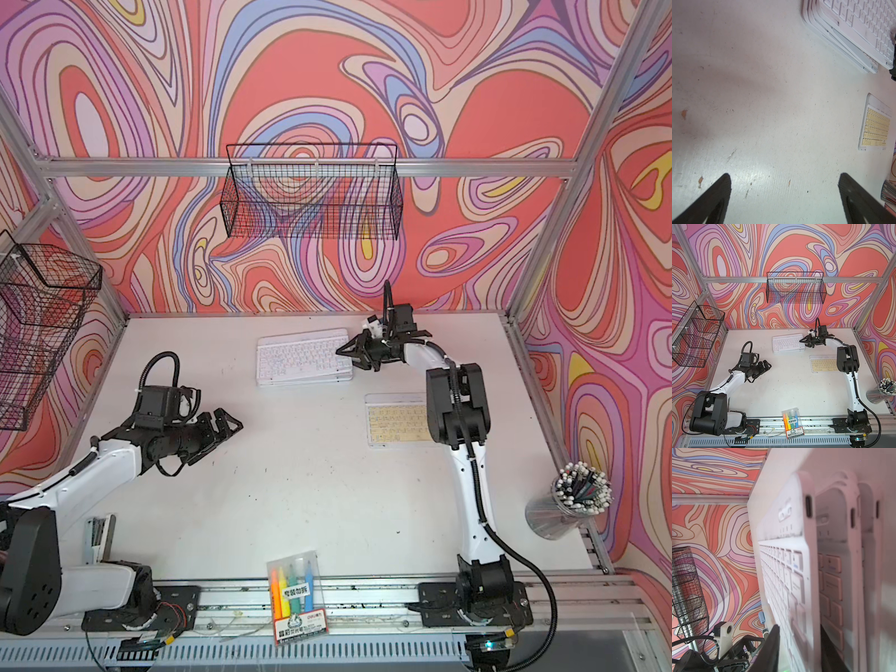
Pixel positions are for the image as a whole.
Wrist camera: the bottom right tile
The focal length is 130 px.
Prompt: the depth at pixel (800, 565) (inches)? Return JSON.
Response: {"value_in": 2.9}

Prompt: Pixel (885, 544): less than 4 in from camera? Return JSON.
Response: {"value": true}

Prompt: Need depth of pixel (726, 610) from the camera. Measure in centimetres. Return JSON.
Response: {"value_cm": 74.3}

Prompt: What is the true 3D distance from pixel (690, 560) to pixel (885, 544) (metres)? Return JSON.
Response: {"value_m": 0.747}

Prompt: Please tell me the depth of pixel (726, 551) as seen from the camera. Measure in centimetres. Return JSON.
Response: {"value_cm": 68.6}

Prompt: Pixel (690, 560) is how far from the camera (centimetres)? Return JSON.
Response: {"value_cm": 63.3}

